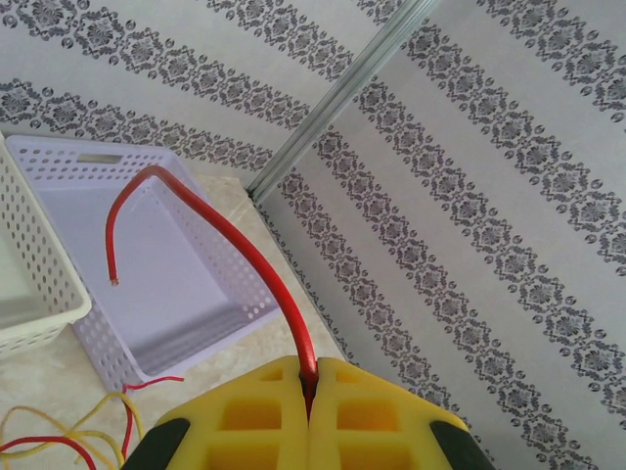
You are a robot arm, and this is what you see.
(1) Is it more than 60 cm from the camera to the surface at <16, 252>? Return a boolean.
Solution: False
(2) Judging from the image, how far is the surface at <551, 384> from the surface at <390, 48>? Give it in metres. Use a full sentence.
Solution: The Euclidean distance from the surface at <551, 384> to the surface at <390, 48> measures 0.659 m.
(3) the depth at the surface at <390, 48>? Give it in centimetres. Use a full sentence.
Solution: The z-distance from the camera to the surface at <390, 48> is 74.9 cm.
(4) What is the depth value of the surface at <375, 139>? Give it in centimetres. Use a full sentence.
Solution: The depth of the surface at <375, 139> is 78.1 cm.
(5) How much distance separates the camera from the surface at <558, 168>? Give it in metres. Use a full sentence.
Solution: The surface at <558, 168> lies at roughly 0.595 m from the camera.
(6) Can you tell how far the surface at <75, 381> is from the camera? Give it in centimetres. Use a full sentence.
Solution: The distance from the camera to the surface at <75, 381> is 40.3 cm.
